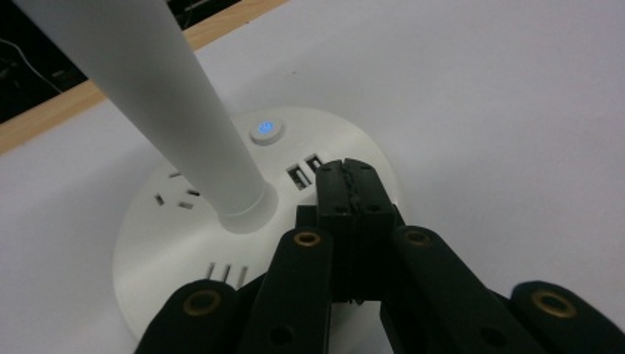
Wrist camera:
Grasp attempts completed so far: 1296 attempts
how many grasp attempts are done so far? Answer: 1296 attempts
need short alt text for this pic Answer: Black gripper over a white round base
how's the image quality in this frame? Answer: It's a bit soft and grainy, but the main objects are still easy to make out.
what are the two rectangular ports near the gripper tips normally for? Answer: They look like USB ports, normally used for charging or powering devices.
Work out how far the tapered white stem at (x=168, y=95) is from the camera's viewpoint. (in centimeters) Roughly is fine. Digits only. Answer: 7
